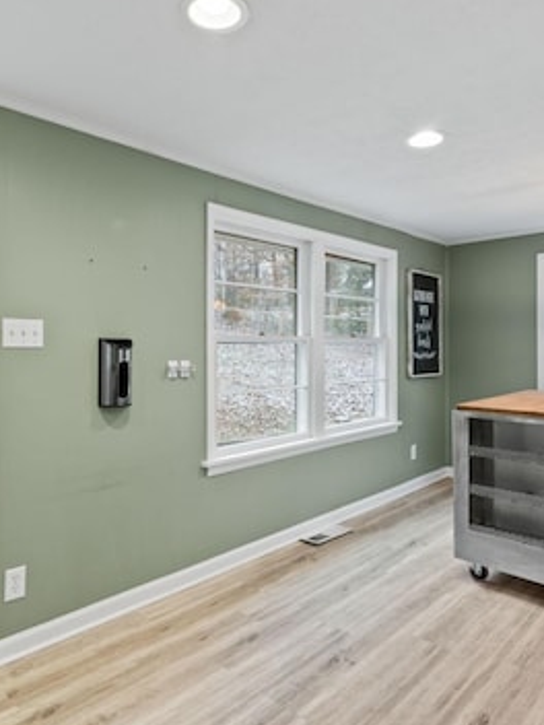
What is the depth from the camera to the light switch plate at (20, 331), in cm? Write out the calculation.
Edge pixels: (1, 333), (44, 333)
Actual size parallel to the image plane ≈ 18.5 cm
Apparent size = 44 − 1 = 43 px
Focal length ≈ 550 px
Distance = focal length × actual size / apparent size = 550 × 18.5 / 43 = 236.6 cm
